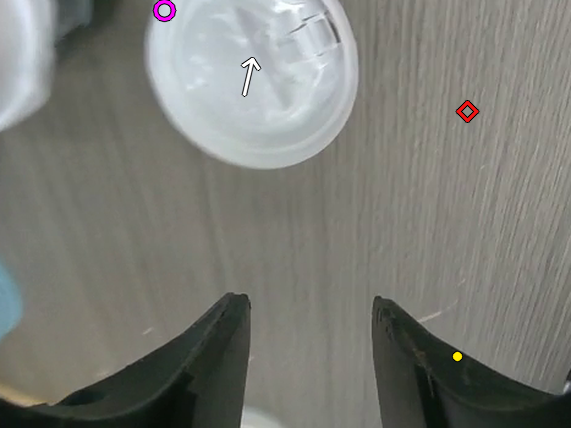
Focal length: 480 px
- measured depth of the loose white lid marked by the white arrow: 22.4cm
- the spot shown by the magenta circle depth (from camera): 21.2cm
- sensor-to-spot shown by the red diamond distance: 22.2cm
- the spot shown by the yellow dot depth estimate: 9.1cm
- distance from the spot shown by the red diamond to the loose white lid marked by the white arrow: 10.2cm
